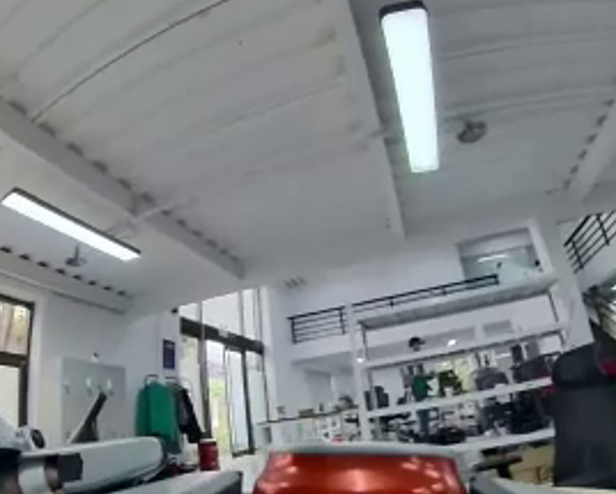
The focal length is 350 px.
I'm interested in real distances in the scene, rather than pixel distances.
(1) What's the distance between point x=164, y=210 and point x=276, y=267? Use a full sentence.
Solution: Going straight from point x=164, y=210 to point x=276, y=267 covers 1.46 metres.
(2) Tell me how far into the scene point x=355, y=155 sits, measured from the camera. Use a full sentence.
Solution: Point x=355, y=155 is at a depth of 2.61 metres.
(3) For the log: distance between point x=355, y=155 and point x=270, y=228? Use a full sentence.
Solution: A straight line from point x=355, y=155 to point x=270, y=228 would be 1.23 metres long.
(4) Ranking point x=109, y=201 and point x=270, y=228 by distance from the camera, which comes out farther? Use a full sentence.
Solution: In terms of distance to the camera, between point x=109, y=201 and point x=270, y=228 the larger belongs to point x=270, y=228.
